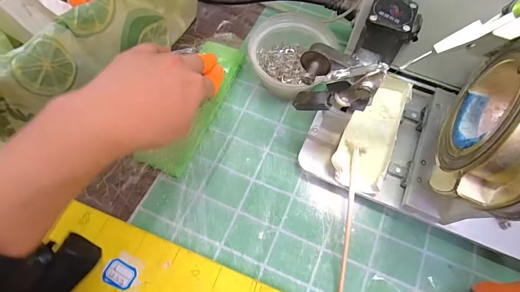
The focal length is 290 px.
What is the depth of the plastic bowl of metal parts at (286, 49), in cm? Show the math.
Edges: (247, 47), (338, 47)
Physical size ≈ 11.1 cm
Apparent size = 338 − 247 = 91 px
Depth = focal length × physical size / apparent size = 290 × 11.1 / 91 = 35.4 cm
